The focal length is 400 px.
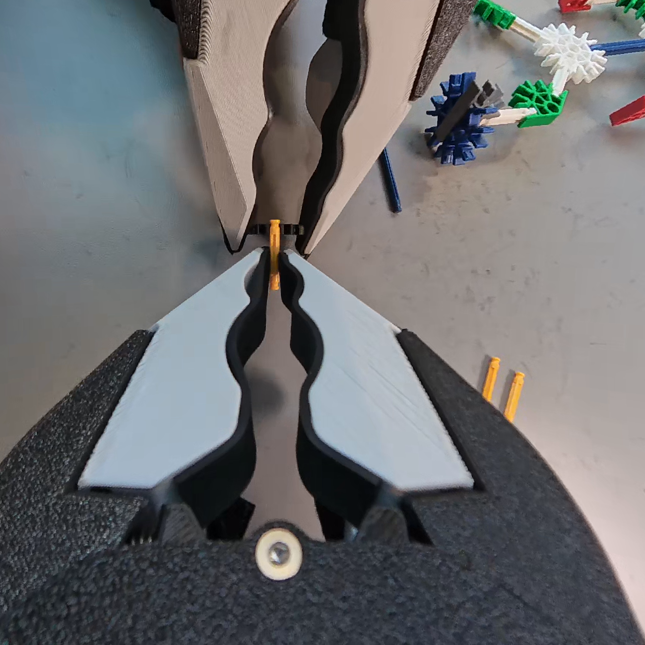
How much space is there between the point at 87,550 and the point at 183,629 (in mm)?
19

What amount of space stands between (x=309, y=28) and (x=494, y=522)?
21.5cm

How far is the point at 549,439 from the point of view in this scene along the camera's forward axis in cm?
19.8

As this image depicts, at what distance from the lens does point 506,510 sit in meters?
0.067

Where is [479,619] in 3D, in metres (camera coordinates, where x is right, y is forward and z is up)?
(0.017, 0.051, -0.034)

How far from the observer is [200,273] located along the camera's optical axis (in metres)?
0.156

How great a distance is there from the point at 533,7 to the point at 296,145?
0.180 m

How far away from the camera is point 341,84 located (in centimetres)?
12.9

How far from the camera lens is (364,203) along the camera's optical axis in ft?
0.605

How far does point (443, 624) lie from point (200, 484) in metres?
0.039

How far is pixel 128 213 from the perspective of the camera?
149 mm

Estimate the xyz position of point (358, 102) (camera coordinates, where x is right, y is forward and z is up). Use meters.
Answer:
(0.010, 0.125, 0.070)

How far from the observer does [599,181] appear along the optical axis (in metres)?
0.233

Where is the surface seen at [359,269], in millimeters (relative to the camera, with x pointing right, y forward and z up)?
(14, 179, 25)

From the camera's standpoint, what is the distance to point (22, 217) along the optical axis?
0.136 m

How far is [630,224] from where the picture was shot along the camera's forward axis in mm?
235
